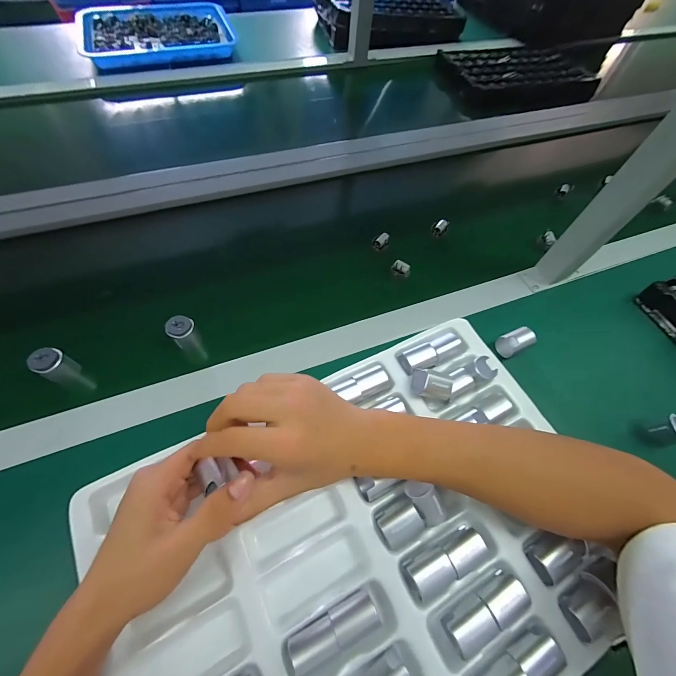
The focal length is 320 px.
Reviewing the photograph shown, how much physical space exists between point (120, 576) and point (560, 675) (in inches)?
13.30

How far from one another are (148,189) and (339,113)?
0.587 meters

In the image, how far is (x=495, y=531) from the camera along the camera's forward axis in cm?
30.4

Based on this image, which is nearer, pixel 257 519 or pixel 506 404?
pixel 257 519

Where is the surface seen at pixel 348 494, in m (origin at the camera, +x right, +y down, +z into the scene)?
(0.010, 0.150, 0.309)

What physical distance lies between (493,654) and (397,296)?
40.9 cm

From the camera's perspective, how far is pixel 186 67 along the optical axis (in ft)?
2.353

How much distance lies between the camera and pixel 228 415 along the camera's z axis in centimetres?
23.7

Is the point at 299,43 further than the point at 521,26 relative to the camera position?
No

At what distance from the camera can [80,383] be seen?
384 millimetres

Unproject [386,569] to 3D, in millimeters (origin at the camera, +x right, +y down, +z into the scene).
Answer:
(42, 203, 283)

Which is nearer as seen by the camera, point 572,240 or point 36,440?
point 36,440

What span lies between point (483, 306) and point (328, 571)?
0.373 metres

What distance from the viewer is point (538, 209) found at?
1.985 ft

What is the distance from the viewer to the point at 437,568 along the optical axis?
27.4 cm

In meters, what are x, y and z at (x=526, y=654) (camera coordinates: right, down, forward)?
(0.151, 0.253, 0.257)

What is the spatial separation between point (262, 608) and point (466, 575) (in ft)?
0.575

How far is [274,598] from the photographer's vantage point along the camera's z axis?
0.887 feet

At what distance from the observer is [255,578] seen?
271 mm

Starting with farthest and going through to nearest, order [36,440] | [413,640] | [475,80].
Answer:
[475,80], [36,440], [413,640]

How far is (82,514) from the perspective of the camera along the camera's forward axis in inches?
11.13

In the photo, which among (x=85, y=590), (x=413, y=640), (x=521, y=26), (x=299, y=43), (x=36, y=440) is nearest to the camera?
(x=85, y=590)

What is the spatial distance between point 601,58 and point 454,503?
4.941 feet
